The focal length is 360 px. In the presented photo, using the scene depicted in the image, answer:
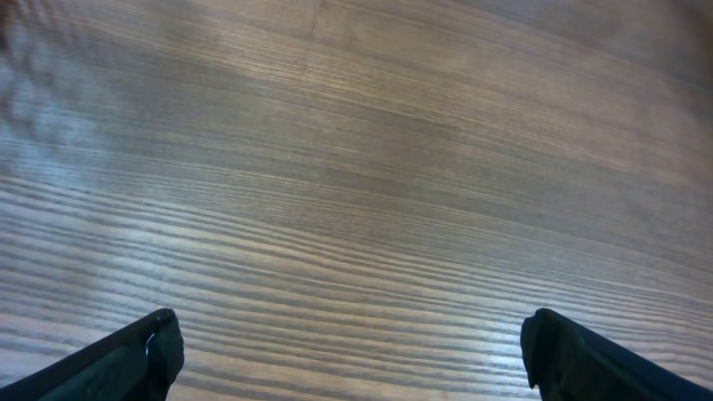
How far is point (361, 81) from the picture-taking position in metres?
0.326

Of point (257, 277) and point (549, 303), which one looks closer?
point (257, 277)

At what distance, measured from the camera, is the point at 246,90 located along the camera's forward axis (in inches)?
11.70

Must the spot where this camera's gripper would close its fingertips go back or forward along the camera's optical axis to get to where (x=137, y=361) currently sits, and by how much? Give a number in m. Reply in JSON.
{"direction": "back", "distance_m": 0.017}

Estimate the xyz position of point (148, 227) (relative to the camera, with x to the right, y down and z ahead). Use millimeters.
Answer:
(-146, 18, 250)

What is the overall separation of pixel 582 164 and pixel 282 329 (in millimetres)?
326

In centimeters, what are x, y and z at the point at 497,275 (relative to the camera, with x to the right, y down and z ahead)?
(11.7, 6.3, 30.4)

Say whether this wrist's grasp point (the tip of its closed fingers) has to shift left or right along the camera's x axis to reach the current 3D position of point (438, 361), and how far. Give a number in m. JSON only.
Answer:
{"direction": "right", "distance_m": 0.061}

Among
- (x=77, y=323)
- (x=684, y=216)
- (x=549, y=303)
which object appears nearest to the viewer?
(x=77, y=323)

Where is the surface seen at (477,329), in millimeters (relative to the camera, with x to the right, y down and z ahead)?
(95, 101, 286)

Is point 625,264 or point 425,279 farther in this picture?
point 625,264

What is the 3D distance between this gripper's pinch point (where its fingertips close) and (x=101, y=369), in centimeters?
5.5

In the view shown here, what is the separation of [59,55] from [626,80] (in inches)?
21.95

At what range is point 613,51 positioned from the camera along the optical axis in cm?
42.5

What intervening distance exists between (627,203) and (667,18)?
298mm

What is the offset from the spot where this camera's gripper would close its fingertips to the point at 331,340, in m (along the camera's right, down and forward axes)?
(-0.018, 0.065, 0.163)

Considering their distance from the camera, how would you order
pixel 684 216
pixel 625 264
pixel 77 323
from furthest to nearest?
pixel 684 216
pixel 625 264
pixel 77 323

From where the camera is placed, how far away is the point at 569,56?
404 millimetres

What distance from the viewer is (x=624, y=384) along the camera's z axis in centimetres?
6.4

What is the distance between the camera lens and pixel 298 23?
32.9cm

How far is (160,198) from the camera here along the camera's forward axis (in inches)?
10.13

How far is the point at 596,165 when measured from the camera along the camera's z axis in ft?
1.203

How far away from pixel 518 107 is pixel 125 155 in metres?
0.352

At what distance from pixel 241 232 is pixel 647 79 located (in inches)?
19.28

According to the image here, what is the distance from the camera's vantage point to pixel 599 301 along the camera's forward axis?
321 millimetres

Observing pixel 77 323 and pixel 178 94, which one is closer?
pixel 77 323

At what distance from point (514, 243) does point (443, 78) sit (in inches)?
6.65
